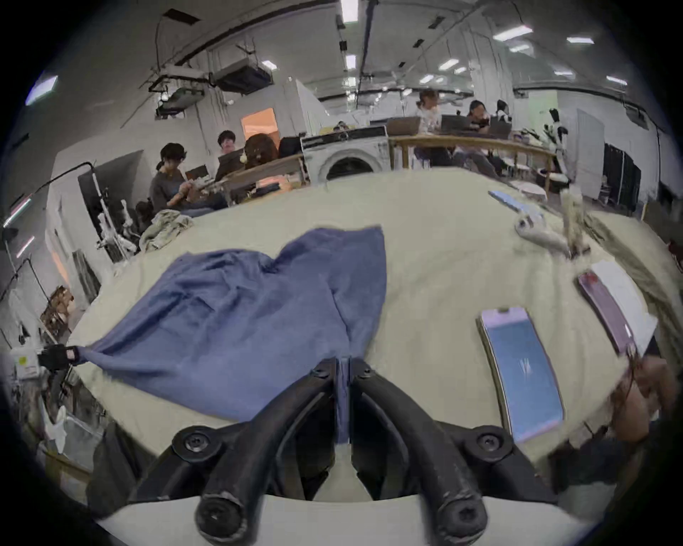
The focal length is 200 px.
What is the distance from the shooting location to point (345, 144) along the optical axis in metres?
1.17

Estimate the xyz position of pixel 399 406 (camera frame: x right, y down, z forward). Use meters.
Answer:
(0.022, 0.050, 0.064)

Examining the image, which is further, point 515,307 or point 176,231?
point 176,231

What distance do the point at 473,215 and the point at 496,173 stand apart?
235.4 centimetres

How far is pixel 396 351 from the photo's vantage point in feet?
0.62

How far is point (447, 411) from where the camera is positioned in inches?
5.06

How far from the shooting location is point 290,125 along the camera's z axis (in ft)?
15.14

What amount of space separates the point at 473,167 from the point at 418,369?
2.68 m

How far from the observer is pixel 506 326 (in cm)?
17.0

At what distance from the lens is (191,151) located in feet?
12.49

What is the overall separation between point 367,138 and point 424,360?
1382 mm

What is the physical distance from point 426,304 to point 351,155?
1.30 m

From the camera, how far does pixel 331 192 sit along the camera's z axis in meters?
0.74

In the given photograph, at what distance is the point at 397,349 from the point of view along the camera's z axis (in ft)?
0.63

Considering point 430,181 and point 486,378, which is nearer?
point 486,378

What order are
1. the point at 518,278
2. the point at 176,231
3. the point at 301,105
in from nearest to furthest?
the point at 518,278 → the point at 176,231 → the point at 301,105

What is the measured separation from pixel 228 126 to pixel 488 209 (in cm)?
678.5

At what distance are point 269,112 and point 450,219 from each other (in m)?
6.35

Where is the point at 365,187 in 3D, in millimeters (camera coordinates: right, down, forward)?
(89, -316, 701)

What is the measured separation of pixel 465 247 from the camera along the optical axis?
305mm

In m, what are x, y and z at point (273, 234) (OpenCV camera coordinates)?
(-0.173, -0.099, 0.493)

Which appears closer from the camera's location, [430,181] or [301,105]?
[430,181]

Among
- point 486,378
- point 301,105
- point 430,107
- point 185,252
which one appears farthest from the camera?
point 301,105
